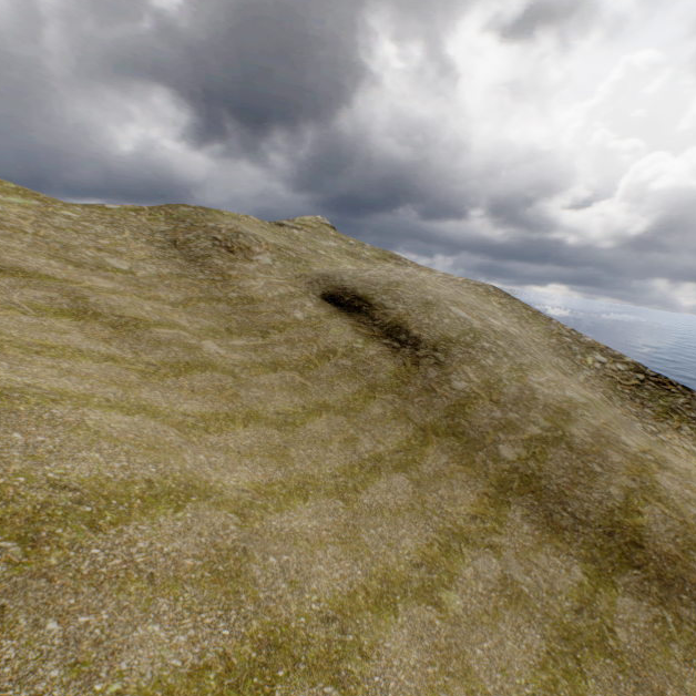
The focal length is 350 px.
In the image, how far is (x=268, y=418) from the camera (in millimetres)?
11588

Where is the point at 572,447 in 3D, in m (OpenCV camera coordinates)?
(8.63, 3.80, 13.67)

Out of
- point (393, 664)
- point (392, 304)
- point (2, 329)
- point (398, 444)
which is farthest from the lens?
point (392, 304)

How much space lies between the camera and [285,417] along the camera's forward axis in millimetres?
12019

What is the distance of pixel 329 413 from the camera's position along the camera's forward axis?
1326 cm

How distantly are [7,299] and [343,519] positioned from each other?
40.0 feet

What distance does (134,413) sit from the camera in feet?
27.5

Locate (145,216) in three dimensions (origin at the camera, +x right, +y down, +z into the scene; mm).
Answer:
(-16573, -10790, 29001)

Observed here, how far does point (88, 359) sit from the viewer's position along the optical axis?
9923mm

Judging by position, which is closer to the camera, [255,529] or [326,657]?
[326,657]

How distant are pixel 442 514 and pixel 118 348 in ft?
37.4

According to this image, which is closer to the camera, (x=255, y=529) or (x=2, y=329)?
(x=255, y=529)

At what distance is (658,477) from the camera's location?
43.2 feet

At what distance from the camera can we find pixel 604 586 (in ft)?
31.3

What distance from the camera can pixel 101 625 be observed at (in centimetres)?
431

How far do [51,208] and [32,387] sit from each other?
2246 centimetres

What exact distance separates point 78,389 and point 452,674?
9.64 m

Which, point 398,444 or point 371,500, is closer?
point 371,500

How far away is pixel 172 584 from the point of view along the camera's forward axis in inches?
206

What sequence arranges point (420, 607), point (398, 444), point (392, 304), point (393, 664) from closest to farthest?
1. point (393, 664)
2. point (420, 607)
3. point (398, 444)
4. point (392, 304)

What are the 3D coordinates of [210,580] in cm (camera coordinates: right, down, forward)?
(-218, 366, 560)

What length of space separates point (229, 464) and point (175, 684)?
15.0 feet

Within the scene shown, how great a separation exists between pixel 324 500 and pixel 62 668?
19.3 ft
